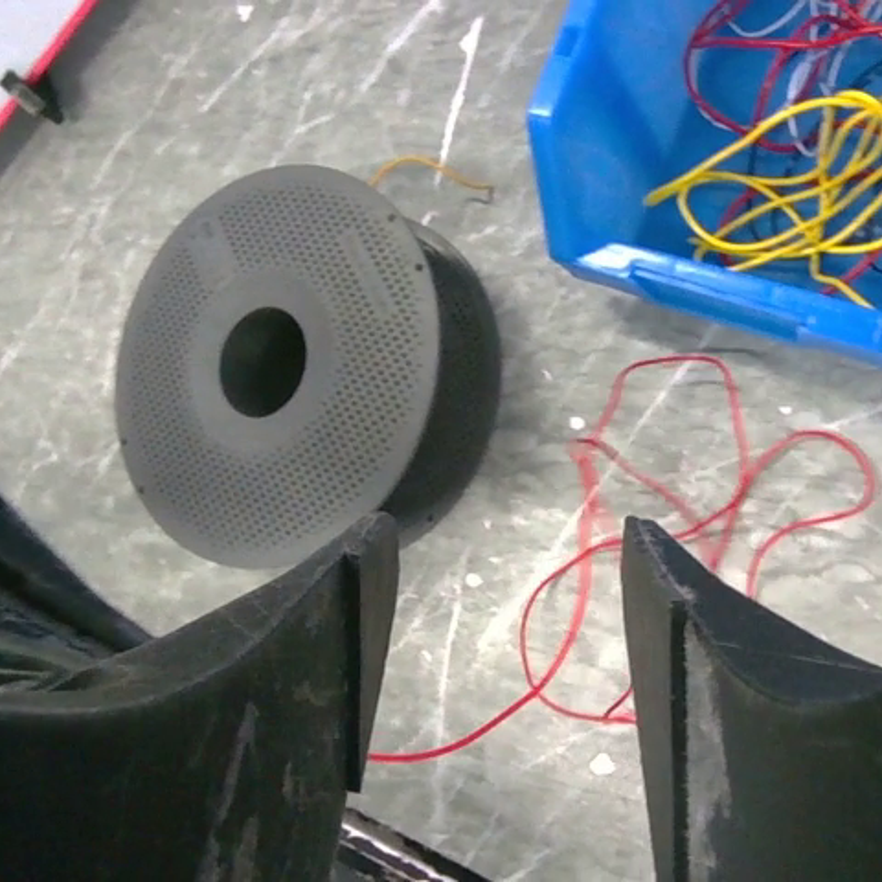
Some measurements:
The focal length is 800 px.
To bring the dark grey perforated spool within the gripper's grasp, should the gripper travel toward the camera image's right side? no
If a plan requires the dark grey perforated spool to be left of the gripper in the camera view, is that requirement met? yes
